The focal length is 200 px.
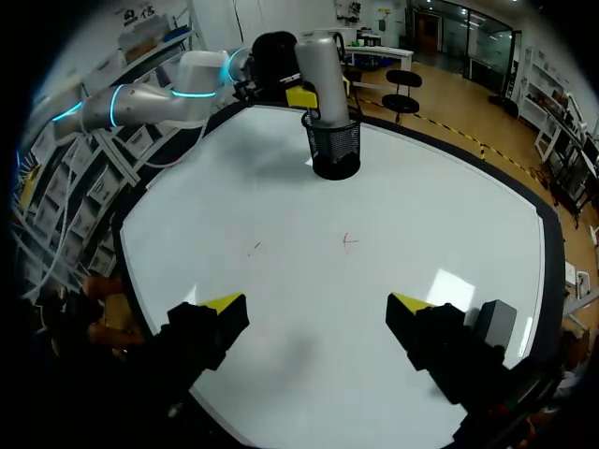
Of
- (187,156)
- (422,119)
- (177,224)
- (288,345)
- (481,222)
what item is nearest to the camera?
(288,345)

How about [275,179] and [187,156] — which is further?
[187,156]

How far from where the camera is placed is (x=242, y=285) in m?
0.24

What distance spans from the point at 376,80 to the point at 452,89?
1535mm

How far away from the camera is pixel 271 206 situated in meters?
0.30

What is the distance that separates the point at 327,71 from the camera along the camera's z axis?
0.18 metres

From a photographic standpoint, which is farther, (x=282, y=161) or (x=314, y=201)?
(x=282, y=161)

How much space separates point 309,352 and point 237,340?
90mm

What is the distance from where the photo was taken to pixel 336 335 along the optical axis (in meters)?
0.19

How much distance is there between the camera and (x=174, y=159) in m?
0.47

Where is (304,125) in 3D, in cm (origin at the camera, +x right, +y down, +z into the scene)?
(-1.2, -13.9, 25.1)

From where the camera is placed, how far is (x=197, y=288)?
0.24 meters

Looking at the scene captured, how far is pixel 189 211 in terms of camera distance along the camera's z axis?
12.96 inches

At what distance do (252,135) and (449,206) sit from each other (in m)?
0.45

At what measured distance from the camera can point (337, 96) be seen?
0.21 meters

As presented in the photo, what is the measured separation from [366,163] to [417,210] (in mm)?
124

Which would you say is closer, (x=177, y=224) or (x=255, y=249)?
(x=255, y=249)

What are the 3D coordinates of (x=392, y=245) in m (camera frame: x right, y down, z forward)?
(0.101, 0.026, 0.235)

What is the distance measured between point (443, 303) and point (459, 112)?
294.6cm

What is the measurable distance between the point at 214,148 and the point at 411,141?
0.47 meters

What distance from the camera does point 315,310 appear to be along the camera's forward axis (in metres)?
0.21

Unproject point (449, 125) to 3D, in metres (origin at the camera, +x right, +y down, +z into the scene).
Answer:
(1.552, -1.127, 1.627)

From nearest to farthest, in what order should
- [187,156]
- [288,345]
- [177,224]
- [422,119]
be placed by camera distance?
[288,345] → [177,224] → [187,156] → [422,119]
